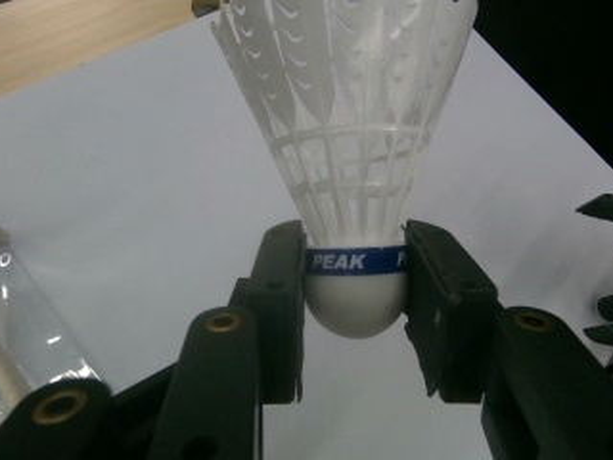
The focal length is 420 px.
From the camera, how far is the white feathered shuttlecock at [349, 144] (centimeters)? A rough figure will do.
8
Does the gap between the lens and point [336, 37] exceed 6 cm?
Yes
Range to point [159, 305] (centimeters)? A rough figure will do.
30
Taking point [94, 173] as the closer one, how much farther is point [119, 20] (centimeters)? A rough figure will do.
7
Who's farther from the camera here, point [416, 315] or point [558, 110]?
point [558, 110]
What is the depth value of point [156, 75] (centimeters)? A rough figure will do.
37
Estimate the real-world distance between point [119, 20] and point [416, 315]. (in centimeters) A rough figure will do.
43
